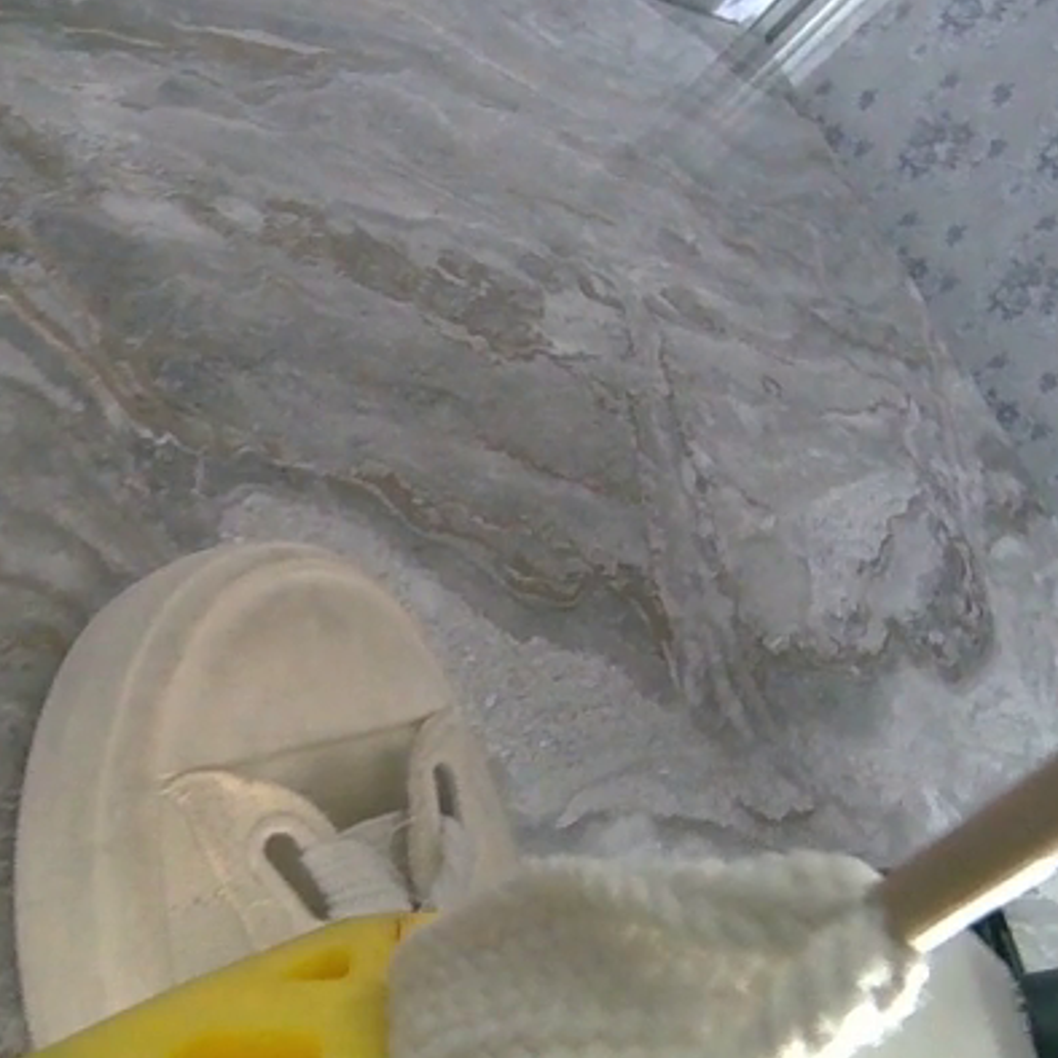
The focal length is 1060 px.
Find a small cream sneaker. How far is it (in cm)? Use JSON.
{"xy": [213, 742], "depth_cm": 18.9}
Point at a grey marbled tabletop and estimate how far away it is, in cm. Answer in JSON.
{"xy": [46, 259], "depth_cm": 28.1}
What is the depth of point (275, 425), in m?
0.30
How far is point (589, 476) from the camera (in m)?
0.37
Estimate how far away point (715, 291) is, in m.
0.49
